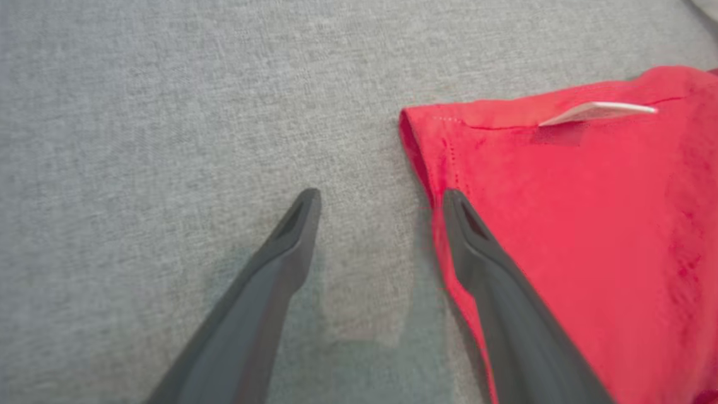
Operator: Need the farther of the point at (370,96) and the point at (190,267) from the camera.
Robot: It's the point at (370,96).
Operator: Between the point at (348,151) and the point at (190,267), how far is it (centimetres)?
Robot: Close to 6.7 centimetres.
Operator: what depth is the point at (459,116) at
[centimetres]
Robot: About 12.1 centimetres.
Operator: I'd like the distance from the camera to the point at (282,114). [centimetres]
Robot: 11.7 centimetres, roughly.
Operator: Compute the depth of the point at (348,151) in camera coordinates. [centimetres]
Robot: 11.8 centimetres or so.
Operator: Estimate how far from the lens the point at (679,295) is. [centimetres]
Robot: 12.2 centimetres, roughly.
